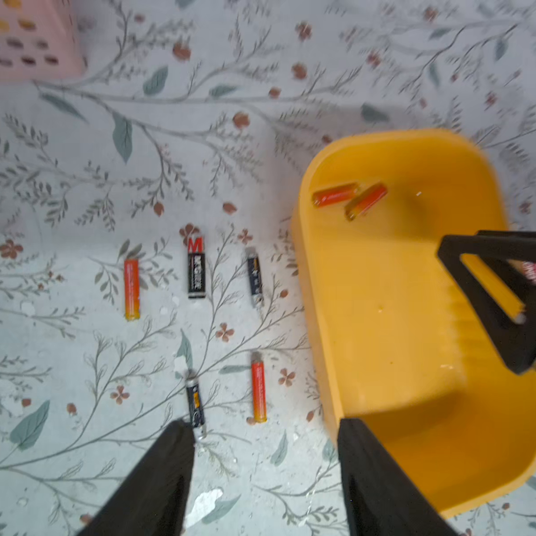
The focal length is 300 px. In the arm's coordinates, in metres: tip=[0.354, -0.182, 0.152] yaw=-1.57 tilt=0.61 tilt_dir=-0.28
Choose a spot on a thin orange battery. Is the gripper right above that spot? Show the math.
Thin orange battery: at (364, 202)
Going straight down, the gripper lands at: (238, 354)
Error right in the picture ≈ 0.107 m
Error up in the picture ≈ 0.121 m
Picture right, in the arm's axes = (cos(yaw), sin(yaw)) = (cos(-1.57), sin(-1.57)) = (0.001, -1.000)
Picture up, in the arm's axes = (-sin(yaw), cos(yaw)) = (1.000, 0.001)
Move = error right × picture right + error up × picture up = 0.107 × (0.001, -1.000) + 0.121 × (1.000, 0.001) = (0.121, -0.107) m
Target = tip + move = (0.354, -0.182) + (0.121, -0.107) = (0.475, -0.289) m
Length of the move = √(0.121² + (-0.107)²) = 0.162 m
Lined up (within 0.02 m)? 0.162 ≥ 0.02, so no
